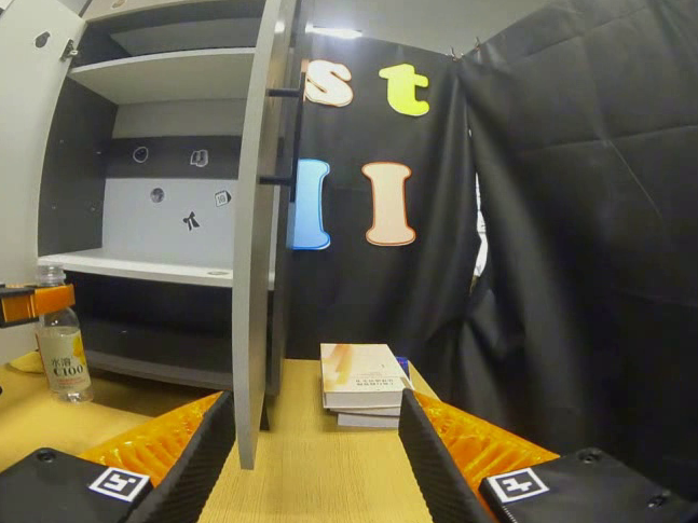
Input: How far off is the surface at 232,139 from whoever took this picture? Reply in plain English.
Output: The distance from the camera to the surface at 232,139 is 0.757 meters.
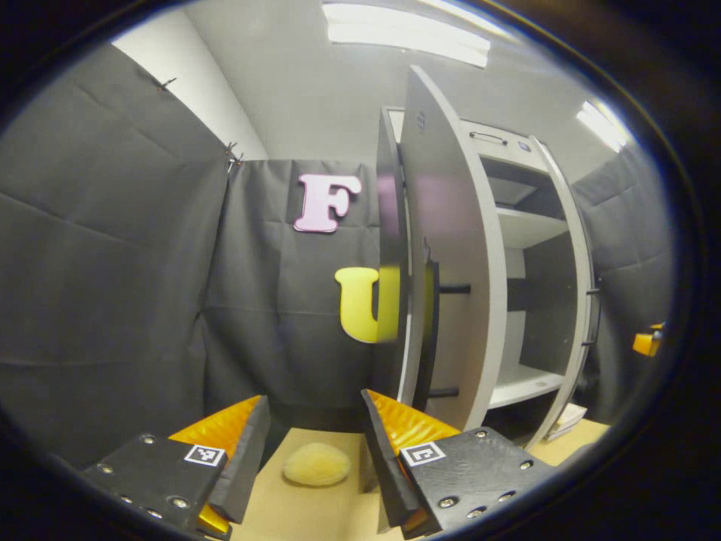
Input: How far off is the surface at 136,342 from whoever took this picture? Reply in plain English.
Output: The distance from the camera to the surface at 136,342 is 0.424 meters.
